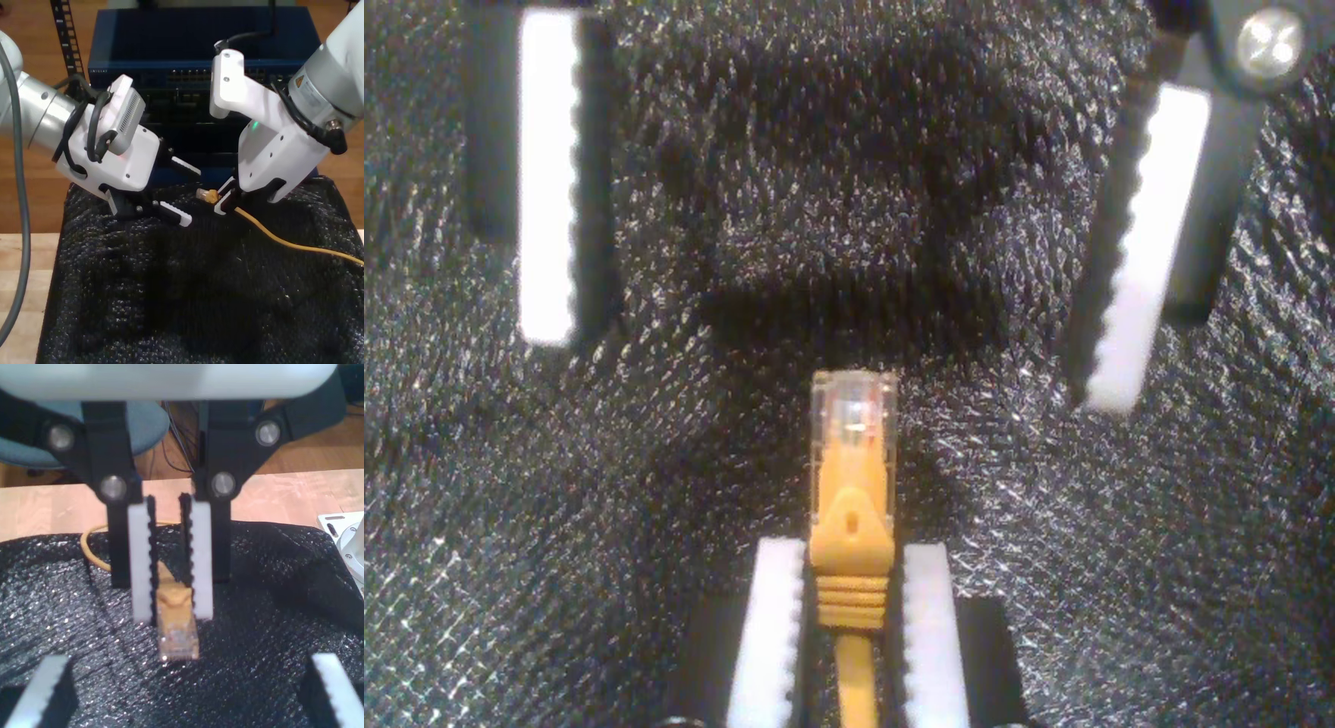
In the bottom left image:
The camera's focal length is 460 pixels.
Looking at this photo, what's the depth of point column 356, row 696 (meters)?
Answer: 0.105 m
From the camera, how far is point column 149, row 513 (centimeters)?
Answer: 14.6 cm
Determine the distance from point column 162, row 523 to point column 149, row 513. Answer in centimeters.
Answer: 48.0 cm
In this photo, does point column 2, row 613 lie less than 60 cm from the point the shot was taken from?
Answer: yes
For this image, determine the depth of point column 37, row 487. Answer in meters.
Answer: 0.673 m
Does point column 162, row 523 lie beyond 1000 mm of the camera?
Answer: no
